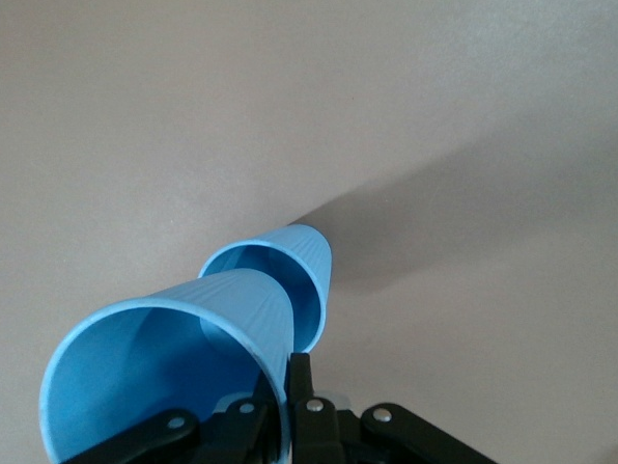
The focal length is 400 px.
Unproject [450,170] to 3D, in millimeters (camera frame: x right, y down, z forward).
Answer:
(106, -46, 297)

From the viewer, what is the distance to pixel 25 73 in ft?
1.157

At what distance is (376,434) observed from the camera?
0.341 feet

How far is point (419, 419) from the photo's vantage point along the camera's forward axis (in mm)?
109

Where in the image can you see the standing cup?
[297, 263]

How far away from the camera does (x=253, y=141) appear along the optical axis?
1.064 ft

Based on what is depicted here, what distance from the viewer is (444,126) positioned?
29.1 cm

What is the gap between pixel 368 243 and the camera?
0.324 meters

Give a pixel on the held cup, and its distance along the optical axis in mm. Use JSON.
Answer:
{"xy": [167, 372], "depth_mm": 193}

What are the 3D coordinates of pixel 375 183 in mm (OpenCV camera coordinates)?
(52, -38, 311)

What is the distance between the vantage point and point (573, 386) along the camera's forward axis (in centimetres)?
31.6

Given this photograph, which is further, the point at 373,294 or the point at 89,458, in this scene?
the point at 373,294

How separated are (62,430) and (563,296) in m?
0.323

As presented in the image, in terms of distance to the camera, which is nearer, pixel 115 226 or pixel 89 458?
pixel 89 458

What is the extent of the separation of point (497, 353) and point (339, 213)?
6.75 inches

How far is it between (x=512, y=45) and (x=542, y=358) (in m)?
0.238

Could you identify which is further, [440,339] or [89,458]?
[440,339]

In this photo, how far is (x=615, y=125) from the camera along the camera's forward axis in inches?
10.49

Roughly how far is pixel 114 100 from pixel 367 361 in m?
0.313
